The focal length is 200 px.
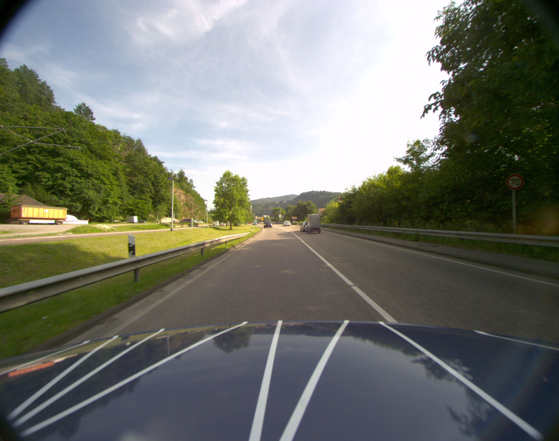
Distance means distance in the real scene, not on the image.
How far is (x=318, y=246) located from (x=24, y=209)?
5475 centimetres

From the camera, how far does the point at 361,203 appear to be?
22.2m

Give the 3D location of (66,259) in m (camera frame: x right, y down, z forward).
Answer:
(-6.90, 1.18, 6.32)

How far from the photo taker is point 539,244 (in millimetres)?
6142

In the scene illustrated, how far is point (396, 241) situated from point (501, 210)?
5.04m

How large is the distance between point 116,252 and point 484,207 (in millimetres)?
16743

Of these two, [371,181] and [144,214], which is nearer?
[371,181]

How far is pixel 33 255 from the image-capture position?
5759 millimetres

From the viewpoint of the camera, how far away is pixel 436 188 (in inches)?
444

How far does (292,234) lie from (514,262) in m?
18.5

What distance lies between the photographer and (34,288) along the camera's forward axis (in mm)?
4628

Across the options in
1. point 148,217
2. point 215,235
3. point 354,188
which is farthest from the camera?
point 148,217

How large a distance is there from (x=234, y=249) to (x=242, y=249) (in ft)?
1.57

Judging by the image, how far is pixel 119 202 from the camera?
201 feet

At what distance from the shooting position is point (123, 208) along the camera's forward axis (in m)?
66.0

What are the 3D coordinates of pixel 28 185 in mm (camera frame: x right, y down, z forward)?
(-60348, -8773, 46926)

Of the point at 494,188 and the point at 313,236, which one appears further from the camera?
the point at 313,236

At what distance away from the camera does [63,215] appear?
41584mm

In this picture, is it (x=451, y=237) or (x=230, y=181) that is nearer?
(x=451, y=237)

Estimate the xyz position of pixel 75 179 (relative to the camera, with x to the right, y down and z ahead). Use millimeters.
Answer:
(-53705, -11218, 51464)

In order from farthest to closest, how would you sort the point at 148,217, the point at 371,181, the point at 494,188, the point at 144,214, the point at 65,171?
the point at 148,217 → the point at 144,214 → the point at 65,171 → the point at 371,181 → the point at 494,188

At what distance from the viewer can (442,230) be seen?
38.1ft

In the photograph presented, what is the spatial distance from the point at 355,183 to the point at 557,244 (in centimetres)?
2139
